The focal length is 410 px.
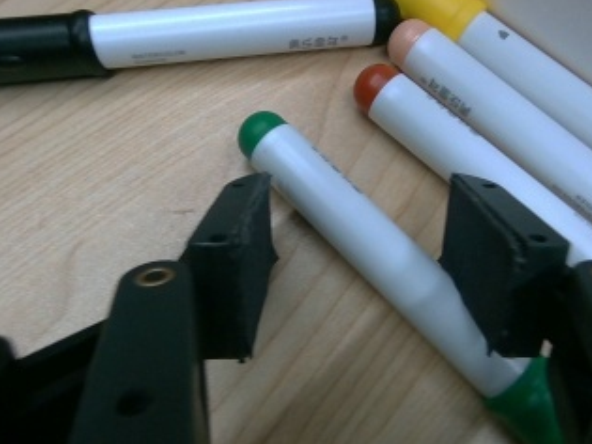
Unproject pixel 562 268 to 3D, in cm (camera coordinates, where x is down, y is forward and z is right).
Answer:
(0.8, 6.4, 4.4)

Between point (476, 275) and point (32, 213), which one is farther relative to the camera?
point (32, 213)

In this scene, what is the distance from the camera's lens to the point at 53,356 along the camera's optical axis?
67mm

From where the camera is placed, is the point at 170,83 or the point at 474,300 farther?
the point at 170,83

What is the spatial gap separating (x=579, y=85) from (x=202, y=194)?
0.11 metres

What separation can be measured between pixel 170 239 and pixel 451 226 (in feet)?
0.24

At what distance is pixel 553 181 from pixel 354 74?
0.07m

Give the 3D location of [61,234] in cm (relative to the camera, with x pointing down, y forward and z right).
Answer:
(0.3, 11.3, -6.1)

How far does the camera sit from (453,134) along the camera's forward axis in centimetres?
10.5

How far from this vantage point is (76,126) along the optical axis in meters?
0.12

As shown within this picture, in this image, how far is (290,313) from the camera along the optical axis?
10.4cm

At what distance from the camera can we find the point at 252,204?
84 mm

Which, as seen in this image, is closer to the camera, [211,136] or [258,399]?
[258,399]

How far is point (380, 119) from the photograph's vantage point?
114 mm

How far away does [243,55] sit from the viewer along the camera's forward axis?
127mm

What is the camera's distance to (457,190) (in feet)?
0.28

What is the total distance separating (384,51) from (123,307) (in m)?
0.11
